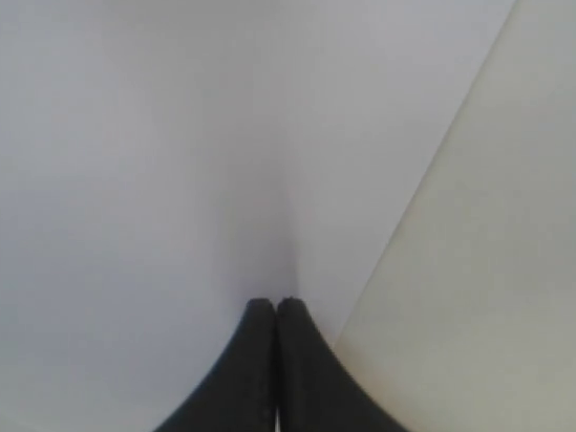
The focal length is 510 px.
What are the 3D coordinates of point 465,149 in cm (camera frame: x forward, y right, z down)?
(13.0, 4.4, -1.7)

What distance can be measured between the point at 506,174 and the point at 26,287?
0.397ft

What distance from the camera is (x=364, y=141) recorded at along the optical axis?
0.420ft

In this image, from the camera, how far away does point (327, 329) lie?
0.423ft

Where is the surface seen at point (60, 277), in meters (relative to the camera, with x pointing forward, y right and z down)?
(0.125, -0.056, 0.015)

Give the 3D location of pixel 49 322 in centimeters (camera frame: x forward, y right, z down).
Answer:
(12.6, -5.8, 2.6)

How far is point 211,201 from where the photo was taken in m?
0.126

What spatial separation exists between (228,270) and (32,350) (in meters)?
0.052

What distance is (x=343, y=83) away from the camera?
0.418 ft

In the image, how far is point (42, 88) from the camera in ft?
0.406

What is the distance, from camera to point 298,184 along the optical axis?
127 mm

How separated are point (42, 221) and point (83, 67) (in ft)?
0.128

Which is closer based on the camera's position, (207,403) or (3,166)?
(207,403)

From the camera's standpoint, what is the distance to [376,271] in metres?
0.130

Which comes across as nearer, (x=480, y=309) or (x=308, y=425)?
(x=308, y=425)

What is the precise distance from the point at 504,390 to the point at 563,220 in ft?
0.146

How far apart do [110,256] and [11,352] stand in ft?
0.110

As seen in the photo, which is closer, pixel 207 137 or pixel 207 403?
pixel 207 403

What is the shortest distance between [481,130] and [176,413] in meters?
0.098

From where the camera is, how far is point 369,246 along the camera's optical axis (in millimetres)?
129

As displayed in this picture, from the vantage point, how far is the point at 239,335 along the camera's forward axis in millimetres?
98
